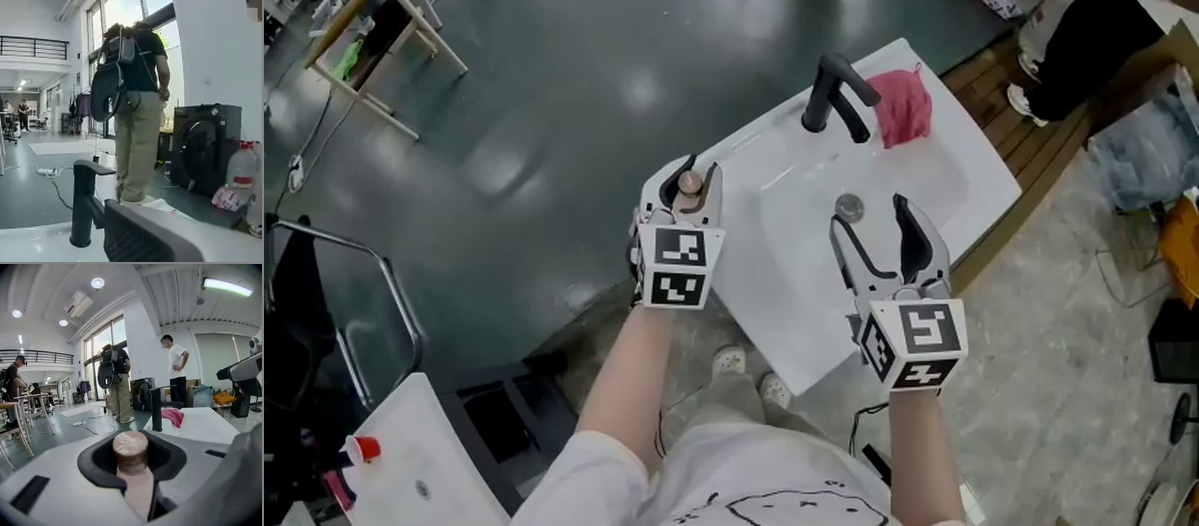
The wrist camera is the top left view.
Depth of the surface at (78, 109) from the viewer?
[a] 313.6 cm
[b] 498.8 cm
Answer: b
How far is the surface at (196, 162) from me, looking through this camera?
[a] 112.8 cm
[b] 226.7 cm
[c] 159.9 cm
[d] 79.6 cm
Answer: c
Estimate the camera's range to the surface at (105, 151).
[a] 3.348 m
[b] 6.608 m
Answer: a
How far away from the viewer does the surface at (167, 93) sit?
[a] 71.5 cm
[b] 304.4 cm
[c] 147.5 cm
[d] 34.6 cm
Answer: c
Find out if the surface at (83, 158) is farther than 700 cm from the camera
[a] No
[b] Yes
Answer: a
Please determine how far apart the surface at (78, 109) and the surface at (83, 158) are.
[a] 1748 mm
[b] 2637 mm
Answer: b
